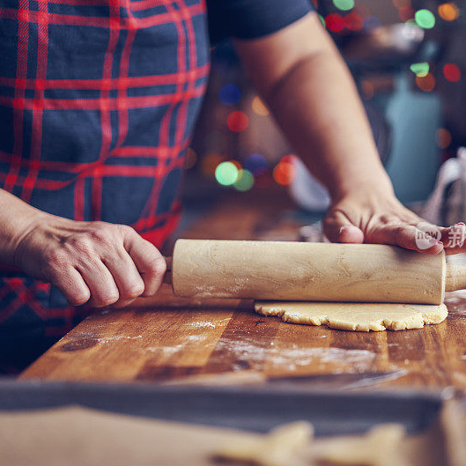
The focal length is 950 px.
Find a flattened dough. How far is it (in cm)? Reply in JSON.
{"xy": [354, 314], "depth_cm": 90.8}
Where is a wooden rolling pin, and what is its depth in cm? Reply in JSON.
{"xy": [333, 273], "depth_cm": 92.5}
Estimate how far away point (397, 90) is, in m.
1.480
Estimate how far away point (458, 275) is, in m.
0.932
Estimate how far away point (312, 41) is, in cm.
120.3
